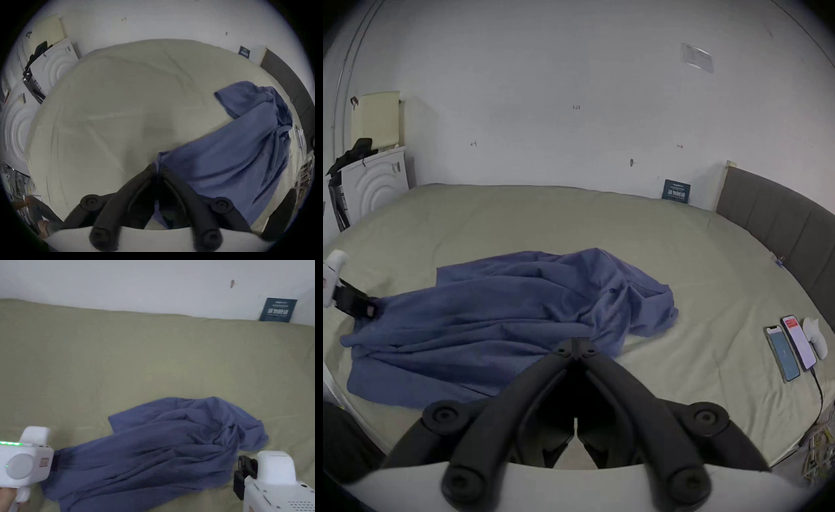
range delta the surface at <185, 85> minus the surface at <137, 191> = 12.7 cm.
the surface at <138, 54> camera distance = 31.0 cm.
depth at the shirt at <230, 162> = 11.2 cm.
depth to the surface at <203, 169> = 11.6 cm.
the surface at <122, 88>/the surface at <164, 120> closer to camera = The surface at <164, 120>.
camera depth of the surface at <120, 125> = 14.8 cm.
